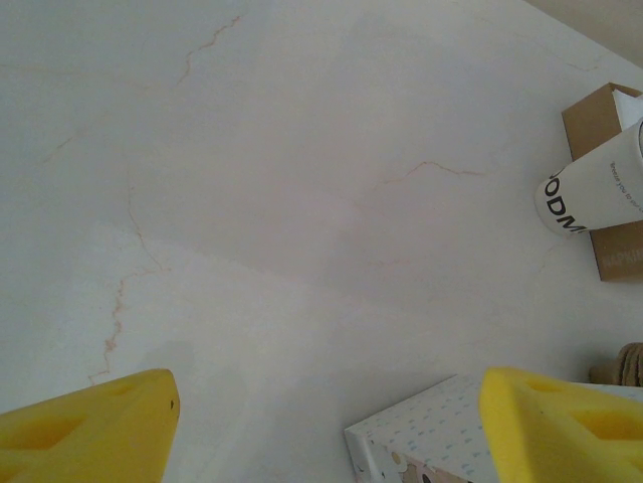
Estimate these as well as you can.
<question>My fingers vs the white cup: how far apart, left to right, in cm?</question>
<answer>23.7 centimetres right</answer>
